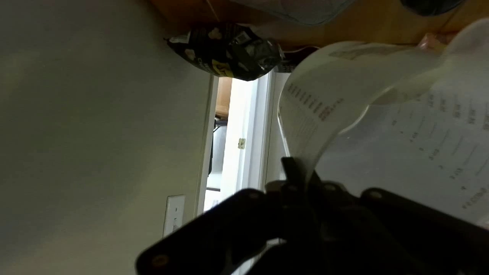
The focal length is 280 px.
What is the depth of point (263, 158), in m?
1.438
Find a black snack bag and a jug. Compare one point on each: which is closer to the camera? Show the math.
Black snack bag: at (221, 47), depth: about 40.3 cm
Jug: at (415, 153), depth: about 19.7 cm
Comparison: 19.7 < 40.3
Closer to the camera: jug
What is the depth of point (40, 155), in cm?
28.5
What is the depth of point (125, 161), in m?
0.395
